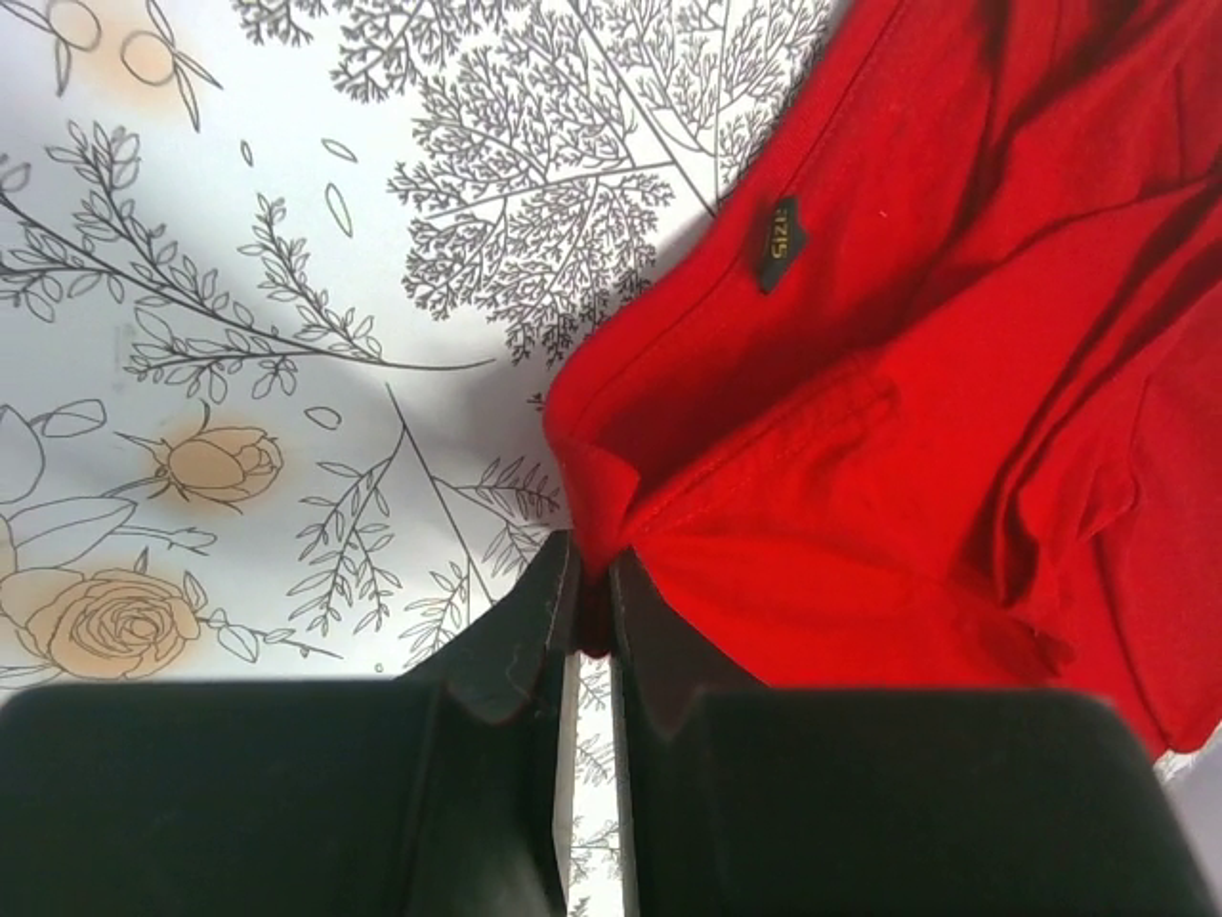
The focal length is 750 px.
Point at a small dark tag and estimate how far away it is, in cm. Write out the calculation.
Pixel: (787, 239)
Endpoints: (774, 288), (795, 201)
Size in pixels = sqrt((795 - 774)**2 + (288 - 201)**2) = 89 px
Real size ~ 1.9 cm
Distance from the camera = focal length * real size / size in pixels = 750 * 1.9 / 89 = 16.0 cm
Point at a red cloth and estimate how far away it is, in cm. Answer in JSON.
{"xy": [927, 463], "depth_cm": 21.9}
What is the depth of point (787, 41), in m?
0.151
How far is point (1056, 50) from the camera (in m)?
0.177
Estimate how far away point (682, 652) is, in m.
0.088
